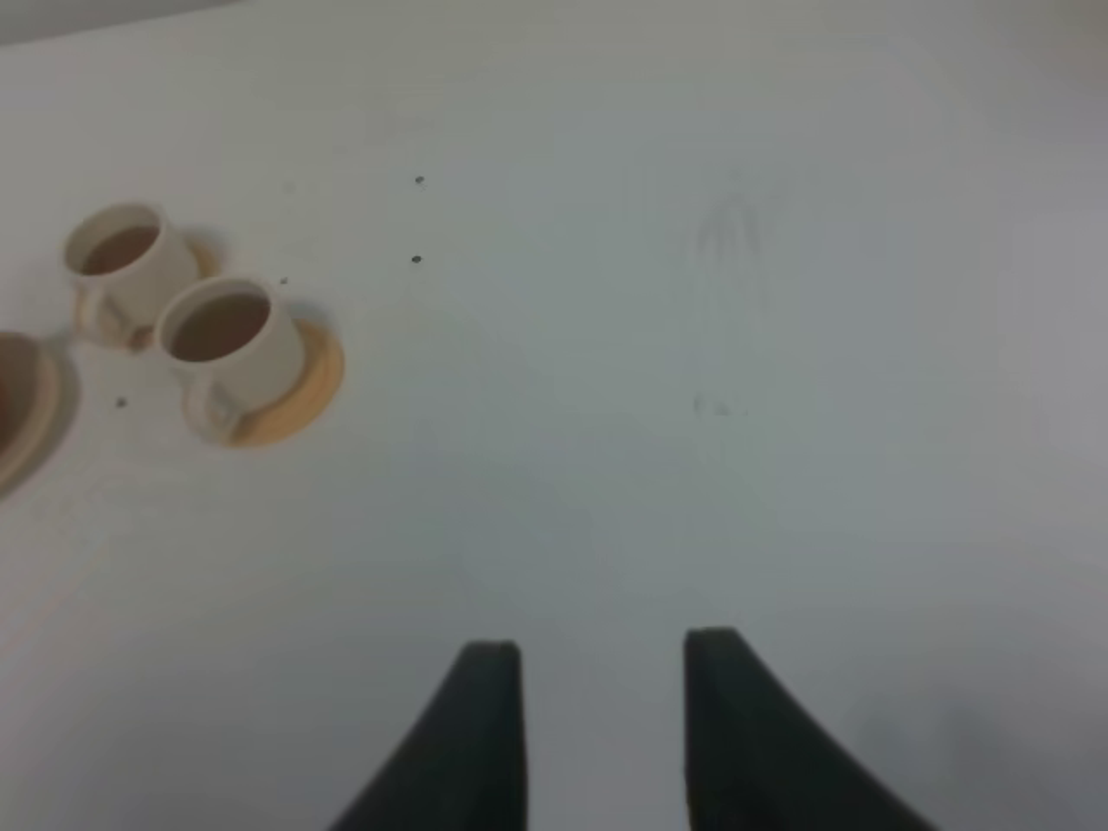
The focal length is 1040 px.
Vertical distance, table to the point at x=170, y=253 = 4 centimeters.
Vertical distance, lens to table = 36 centimeters.
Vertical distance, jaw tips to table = 25 centimeters.
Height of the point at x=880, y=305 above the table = 0 centimeters.
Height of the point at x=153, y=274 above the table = 4 centimeters.
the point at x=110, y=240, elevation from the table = 4 centimeters.
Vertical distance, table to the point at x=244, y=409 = 2 centimeters.
